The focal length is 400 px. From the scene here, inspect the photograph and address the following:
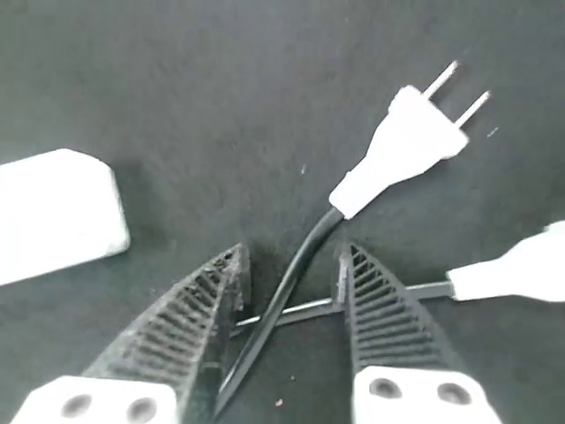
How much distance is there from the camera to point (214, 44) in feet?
0.431

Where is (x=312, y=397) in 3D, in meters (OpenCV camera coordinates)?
(0.011, 0.062, 0.130)

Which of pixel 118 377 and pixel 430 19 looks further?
pixel 430 19

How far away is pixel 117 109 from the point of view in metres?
0.132

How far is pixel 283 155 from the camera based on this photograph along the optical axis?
131 mm

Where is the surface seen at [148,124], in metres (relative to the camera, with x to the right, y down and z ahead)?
(-0.042, -0.027, 0.132)

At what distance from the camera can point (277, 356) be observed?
0.131m

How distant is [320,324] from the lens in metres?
0.131

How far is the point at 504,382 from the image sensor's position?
13.0 centimetres

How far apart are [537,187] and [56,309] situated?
160mm

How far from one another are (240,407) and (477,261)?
0.296 ft

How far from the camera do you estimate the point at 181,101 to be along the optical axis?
130 mm

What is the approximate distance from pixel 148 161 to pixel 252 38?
0.171ft

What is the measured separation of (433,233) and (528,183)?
3.5 centimetres

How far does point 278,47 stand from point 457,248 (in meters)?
0.088

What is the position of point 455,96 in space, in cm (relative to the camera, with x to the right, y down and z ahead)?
(5.9, -3.6, 13.2)

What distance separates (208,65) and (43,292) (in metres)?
0.090

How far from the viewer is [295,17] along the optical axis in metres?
0.130

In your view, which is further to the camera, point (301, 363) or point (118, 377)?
point (301, 363)

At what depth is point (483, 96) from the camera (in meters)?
0.132
